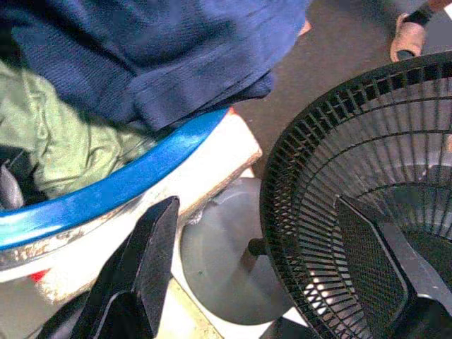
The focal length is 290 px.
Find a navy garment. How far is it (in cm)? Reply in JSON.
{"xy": [156, 63], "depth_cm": 13.1}
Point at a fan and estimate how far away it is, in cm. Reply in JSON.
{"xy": [357, 190], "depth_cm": 24.8}
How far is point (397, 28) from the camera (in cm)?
107.3
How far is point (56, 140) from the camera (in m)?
0.184
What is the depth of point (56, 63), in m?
0.132
